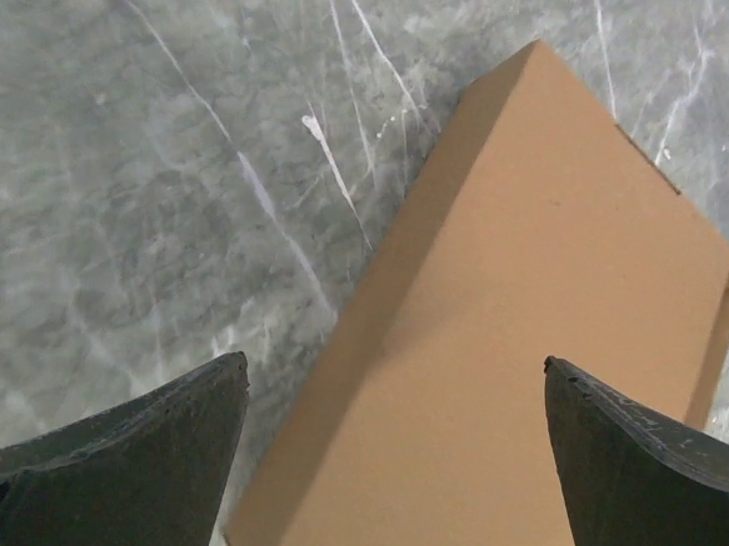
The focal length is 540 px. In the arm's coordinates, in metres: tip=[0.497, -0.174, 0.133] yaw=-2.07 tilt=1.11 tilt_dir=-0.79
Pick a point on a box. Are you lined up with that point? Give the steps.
Box: at (552, 255)
Where the gripper would land, going straight down: (281, 371)
Offset right in the picture ≈ 0.105 m
Offset up in the picture ≈ 0.055 m
Picture right, in the arm's axes = (cos(yaw), sin(yaw)) = (cos(-2.07), sin(-2.07)) = (-0.479, -0.878)
Picture up, in the arm's axes = (-sin(yaw), cos(yaw)) = (0.878, -0.479)
Move = offset right * picture right + offset up * picture up = 0.105 * (-0.479, -0.878) + 0.055 * (0.878, -0.479) = (-0.002, -0.119) m
Target = tip + move = (0.497, -0.174) + (-0.002, -0.119) = (0.495, -0.293) m
Distance to move = sqrt((-0.002)^2 + (-0.119)^2) = 0.119 m
Lined up (within 0.02 m)? 0.119 >= 0.02, so no
